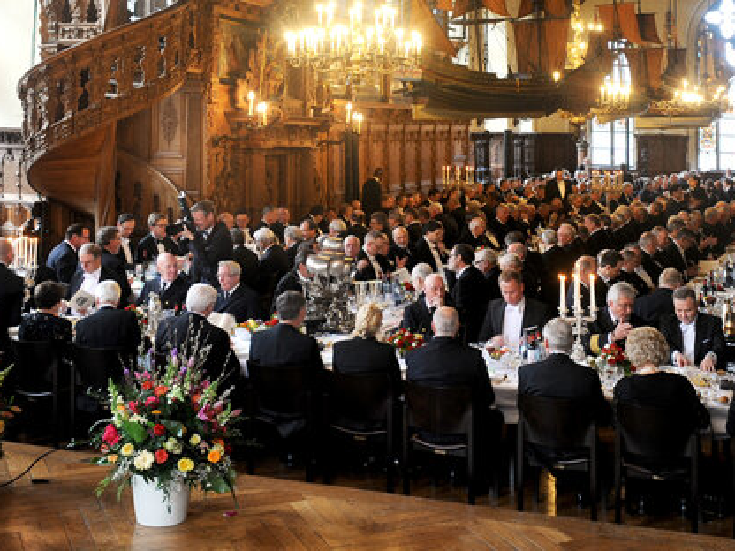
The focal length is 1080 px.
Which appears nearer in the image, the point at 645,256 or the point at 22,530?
the point at 22,530

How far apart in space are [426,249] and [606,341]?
5.30 metres

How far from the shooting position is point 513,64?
3383 centimetres

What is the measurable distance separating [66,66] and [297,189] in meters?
5.65

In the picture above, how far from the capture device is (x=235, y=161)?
17.0m

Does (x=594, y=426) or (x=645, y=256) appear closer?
(x=594, y=426)

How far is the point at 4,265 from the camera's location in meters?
9.19

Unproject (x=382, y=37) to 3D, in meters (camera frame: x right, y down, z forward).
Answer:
(0.16, -2.49, 11.29)

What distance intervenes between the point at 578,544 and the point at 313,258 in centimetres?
420

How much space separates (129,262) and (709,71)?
18223mm

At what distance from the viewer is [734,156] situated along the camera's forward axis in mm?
37834

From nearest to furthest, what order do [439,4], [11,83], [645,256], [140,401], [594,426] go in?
1. [140,401]
2. [594,426]
3. [645,256]
4. [439,4]
5. [11,83]

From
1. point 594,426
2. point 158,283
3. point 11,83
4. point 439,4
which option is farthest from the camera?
point 11,83

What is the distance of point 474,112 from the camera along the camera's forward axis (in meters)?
12.1

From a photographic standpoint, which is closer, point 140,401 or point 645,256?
point 140,401

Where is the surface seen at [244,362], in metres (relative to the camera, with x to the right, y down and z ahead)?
(-0.92, 0.65, 8.06)

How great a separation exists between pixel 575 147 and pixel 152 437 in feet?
108

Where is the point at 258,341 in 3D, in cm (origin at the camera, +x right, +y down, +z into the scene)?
(-76, 46, 752)

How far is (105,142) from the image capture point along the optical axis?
15.2 meters

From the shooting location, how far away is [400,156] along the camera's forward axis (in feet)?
81.7

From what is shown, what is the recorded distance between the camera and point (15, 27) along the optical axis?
19021 millimetres

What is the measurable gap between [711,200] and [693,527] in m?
17.0

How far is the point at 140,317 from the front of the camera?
8.89 metres
